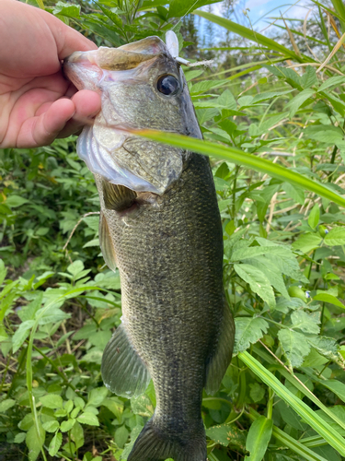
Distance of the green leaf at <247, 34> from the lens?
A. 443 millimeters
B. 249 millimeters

A

